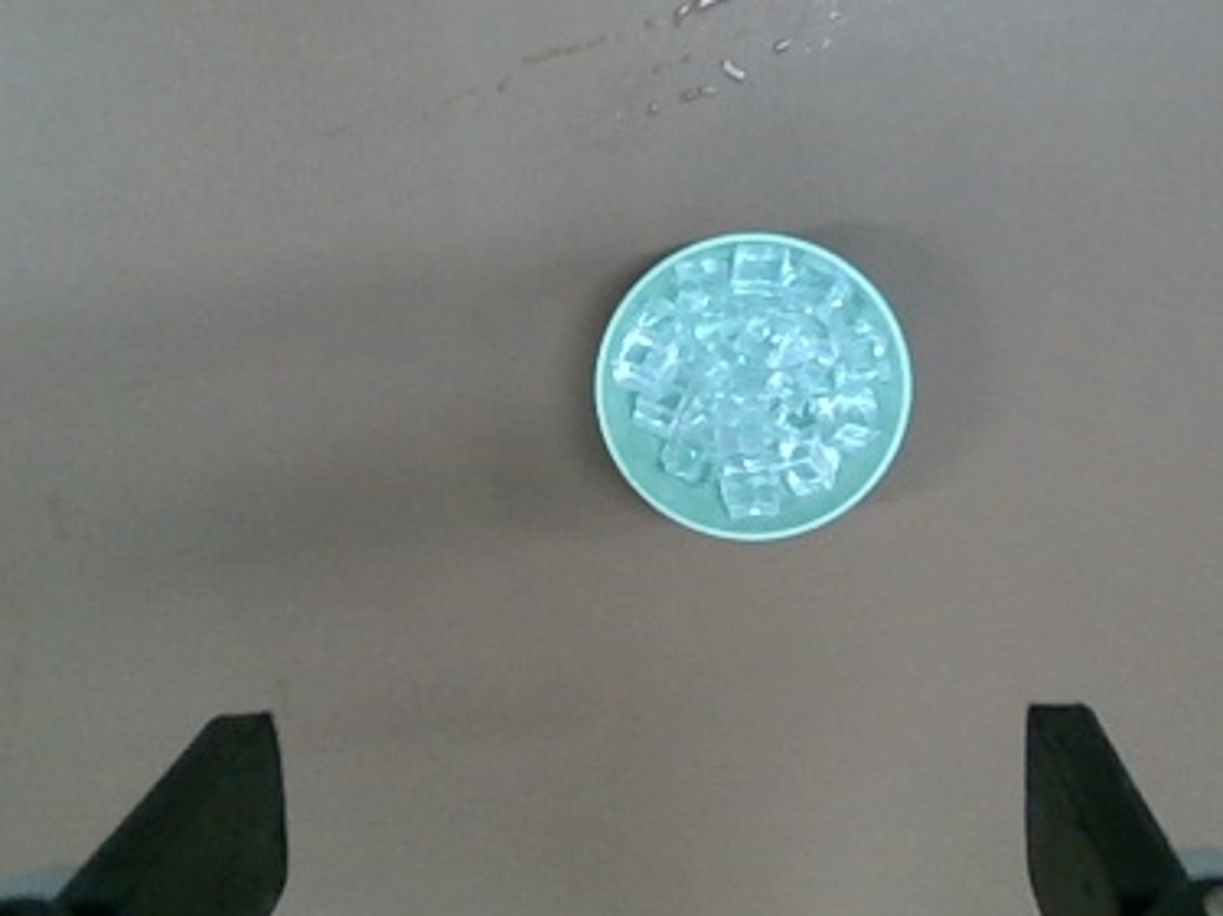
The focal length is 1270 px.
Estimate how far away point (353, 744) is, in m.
0.62
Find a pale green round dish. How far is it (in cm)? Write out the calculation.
Location: (751, 386)
Opposite edges: (595, 386), (911, 386)
Size in the image = 911 - 595 = 316 px
True size ≈ 13.6 cm
Depth = focal length * true size / size in the image = 1270 * 13.6 / 316 = 54.7 cm
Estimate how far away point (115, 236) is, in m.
0.58
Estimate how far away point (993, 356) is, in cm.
59.1
